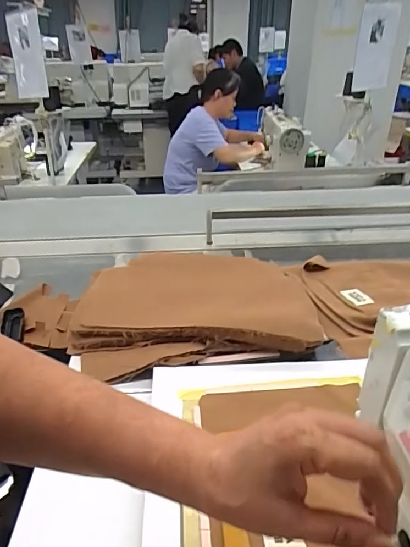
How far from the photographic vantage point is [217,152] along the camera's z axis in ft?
7.59

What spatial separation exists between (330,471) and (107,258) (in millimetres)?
1002

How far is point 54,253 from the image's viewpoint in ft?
3.87

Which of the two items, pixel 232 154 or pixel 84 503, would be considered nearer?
pixel 84 503

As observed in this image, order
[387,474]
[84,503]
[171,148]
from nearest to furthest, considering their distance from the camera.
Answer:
[387,474]
[84,503]
[171,148]

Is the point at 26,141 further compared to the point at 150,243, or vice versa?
the point at 26,141

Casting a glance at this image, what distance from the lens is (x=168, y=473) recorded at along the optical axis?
26.8 cm

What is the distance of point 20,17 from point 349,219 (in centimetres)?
127.9

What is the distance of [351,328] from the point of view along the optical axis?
30.14 inches

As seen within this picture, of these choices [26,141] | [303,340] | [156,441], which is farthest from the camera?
[26,141]

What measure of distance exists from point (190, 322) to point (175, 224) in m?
0.60

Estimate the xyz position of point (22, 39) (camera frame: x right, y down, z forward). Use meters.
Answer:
(-0.658, -0.834, 1.600)

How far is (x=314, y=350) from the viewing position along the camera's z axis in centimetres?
71.1

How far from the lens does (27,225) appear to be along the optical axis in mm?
1397

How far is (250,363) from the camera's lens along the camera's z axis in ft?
2.23

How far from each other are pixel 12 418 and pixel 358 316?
25.75 inches

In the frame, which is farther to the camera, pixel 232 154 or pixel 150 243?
pixel 232 154

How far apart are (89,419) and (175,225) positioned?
3.246ft

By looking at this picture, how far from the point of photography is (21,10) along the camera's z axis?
58.67 inches

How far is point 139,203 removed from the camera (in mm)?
1460

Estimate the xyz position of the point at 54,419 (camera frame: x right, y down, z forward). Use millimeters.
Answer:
(-105, 102, 286)

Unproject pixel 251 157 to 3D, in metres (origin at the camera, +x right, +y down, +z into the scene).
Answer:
(0.246, -0.606, 2.351)

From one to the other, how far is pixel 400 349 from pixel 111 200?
128.7 cm
